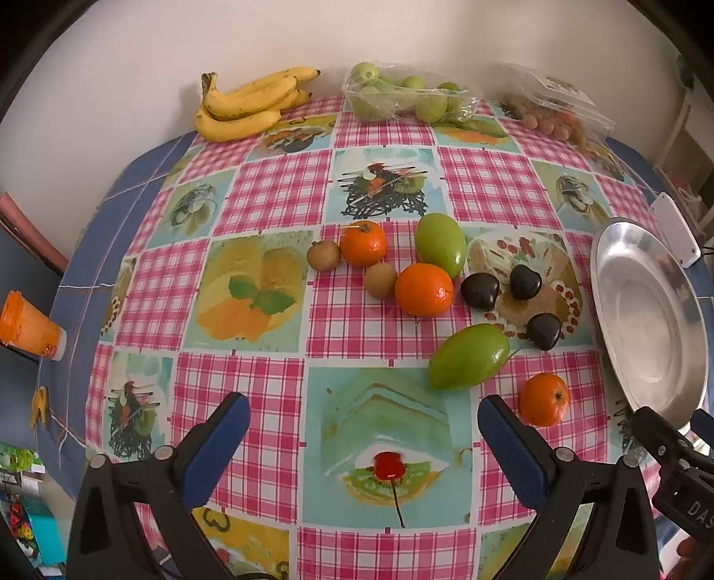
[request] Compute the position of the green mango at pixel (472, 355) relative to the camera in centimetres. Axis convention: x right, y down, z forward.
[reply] (6.7, 2.5, 15.5)
